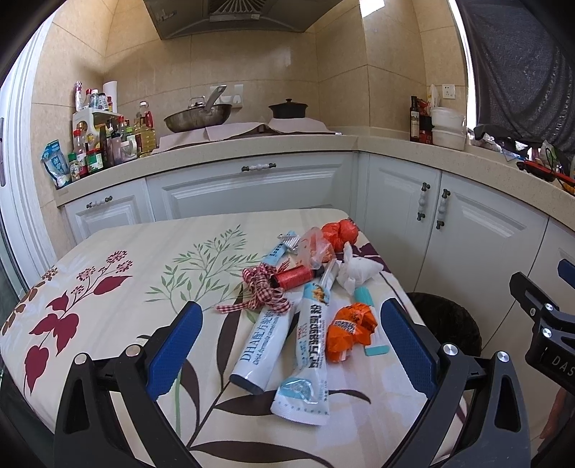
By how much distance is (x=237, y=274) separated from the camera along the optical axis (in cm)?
30.5

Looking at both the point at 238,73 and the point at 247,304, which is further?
the point at 238,73

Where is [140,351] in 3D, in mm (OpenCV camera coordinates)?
(-57, 42, 62)

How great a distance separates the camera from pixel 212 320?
0.741 ft

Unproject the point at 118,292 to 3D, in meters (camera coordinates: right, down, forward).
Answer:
(-0.269, 0.079, 0.260)

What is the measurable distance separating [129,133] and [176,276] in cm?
81.0

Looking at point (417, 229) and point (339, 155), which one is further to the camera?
point (339, 155)

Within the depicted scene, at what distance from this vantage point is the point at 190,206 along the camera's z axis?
690mm

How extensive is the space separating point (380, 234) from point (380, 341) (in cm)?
69.1

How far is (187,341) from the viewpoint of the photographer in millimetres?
90

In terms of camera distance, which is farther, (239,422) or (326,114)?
(326,114)

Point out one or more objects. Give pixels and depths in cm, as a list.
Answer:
- crumpled orange wrapper (350, 329): 17.1 cm
- flowered tablecloth (108, 259): 34.9 cm
- orange bag (340, 234): 33.7 cm
- counter (252, 144): 65.7 cm
- red checked ribbon (261, 292): 23.2 cm
- white tissue wad (359, 270): 25.5 cm

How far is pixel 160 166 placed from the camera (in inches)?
22.87

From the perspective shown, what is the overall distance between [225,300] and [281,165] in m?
0.59

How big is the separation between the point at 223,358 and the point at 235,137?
688 mm

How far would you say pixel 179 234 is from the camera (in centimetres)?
44.1

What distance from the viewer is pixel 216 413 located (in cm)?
13.1

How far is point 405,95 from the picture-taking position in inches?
32.39
